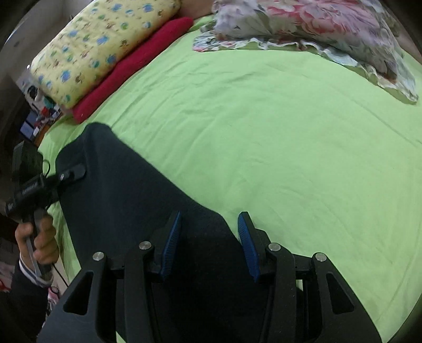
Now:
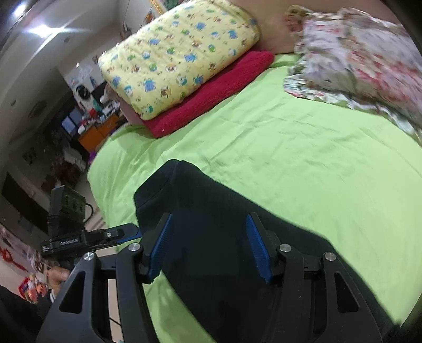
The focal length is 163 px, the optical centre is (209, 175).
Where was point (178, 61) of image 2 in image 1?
[91, 46]
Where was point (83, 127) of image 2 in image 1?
[37, 128]
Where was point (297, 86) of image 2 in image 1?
[206, 42]
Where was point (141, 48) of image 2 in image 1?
[62, 42]
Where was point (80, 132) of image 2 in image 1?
[35, 134]
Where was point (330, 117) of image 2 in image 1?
[231, 61]
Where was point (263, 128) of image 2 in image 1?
[155, 89]
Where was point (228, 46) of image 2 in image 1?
[141, 20]
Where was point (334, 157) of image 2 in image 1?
[220, 100]
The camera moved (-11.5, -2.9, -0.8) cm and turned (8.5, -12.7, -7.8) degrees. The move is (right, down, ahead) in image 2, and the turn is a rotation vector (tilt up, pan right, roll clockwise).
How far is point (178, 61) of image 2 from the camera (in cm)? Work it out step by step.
In image 1: (91, 46)
Lens distortion: too large to triangulate
Depth ≈ 34.2 cm
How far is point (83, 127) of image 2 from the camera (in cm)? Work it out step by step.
In image 1: (37, 128)
Lens distortion: too large to triangulate
Depth ≈ 167.1 cm
